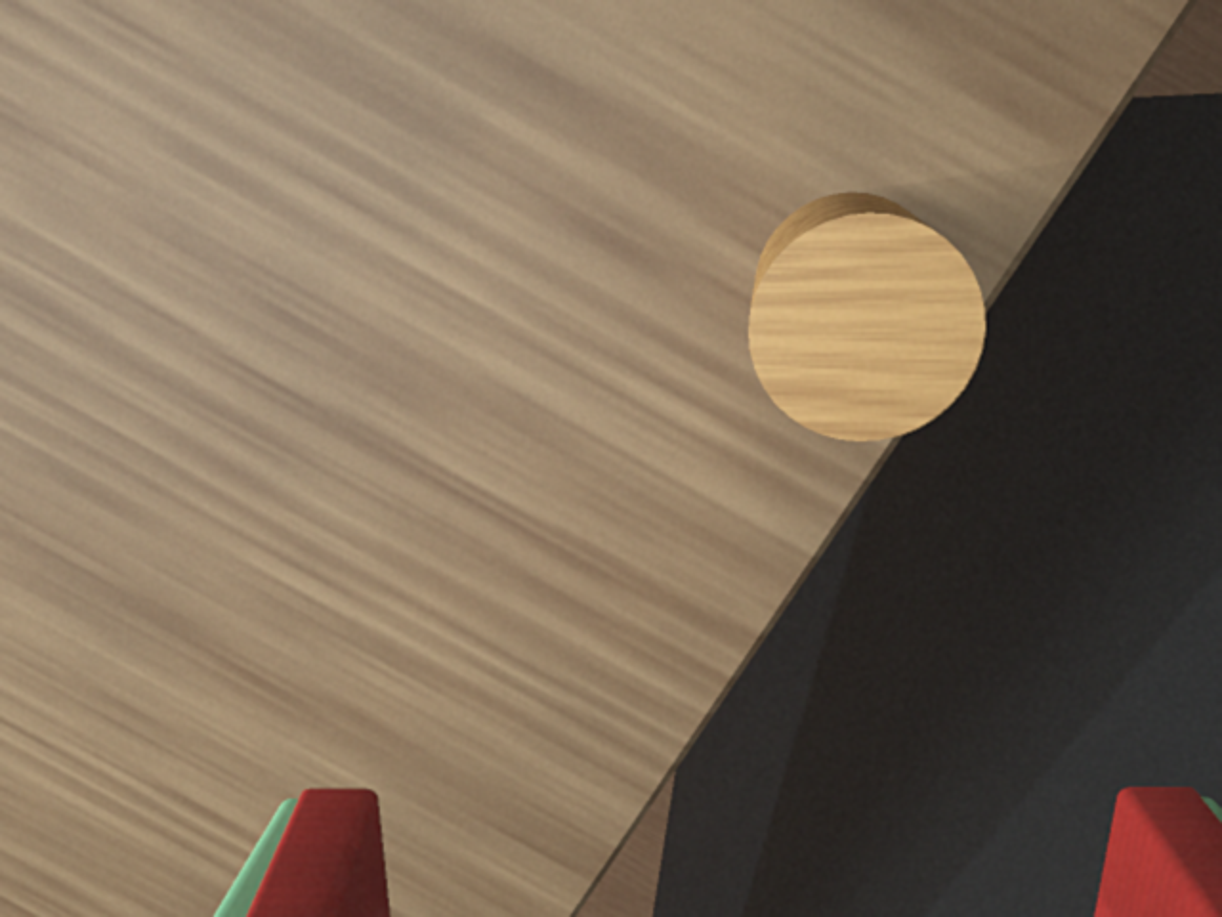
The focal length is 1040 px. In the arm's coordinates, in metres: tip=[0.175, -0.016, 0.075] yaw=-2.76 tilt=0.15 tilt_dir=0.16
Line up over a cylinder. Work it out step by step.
Cylinder: pixel (863, 318)
Spot straight below the gripper: (762, 463)
Gap right in the image ≈ 0.015 m
Gap up in the image ≈ 0.041 m
Image right, in the arm's axes = (cos(yaw), sin(yaw)) = (cos(-2.76), sin(-2.76)) = (-0.928, -0.372)
Image up, in the arm's axes = (-sin(yaw), cos(yaw)) = (0.372, -0.928)
Move = gap right * image right + gap up * image up = 0.015 * (-0.928, -0.372) + 0.041 * (0.372, -0.928) = (0.001, -0.044) m
New position = tip + move = (0.175, -0.016) + (0.001, -0.044) = (0.176, -0.060) m
Distance to move = sqrt(0.001^2 + (-0.044)^2) = 0.044 m
Already lined up (within 0.02 m)? 0.044 >= 0.02, so no
